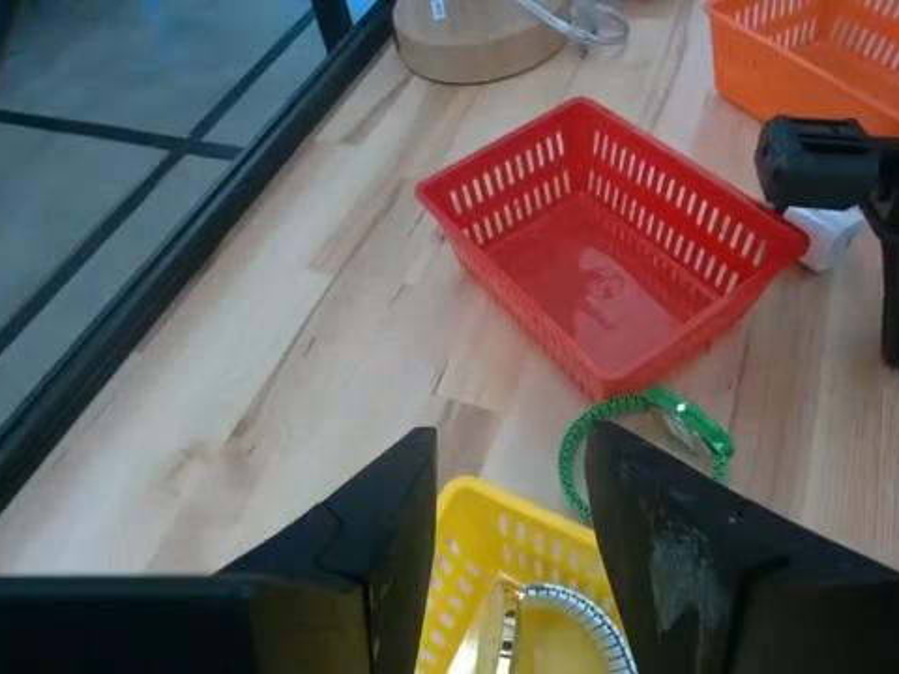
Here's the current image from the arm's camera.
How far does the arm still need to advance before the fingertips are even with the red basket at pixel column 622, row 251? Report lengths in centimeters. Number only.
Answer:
24
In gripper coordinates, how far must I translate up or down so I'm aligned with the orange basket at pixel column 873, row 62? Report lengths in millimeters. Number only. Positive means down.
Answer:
-93
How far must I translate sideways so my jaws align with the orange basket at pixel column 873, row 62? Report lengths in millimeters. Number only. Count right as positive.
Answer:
251
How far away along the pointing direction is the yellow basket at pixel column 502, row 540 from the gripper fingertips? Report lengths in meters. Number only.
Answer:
0.09
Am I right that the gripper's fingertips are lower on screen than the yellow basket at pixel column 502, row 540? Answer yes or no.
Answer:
no
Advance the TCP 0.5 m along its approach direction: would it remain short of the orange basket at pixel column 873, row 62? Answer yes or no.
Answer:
no
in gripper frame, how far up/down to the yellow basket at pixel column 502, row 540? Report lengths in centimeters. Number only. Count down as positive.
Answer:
9
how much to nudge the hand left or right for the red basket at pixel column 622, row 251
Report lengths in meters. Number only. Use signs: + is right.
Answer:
0.08
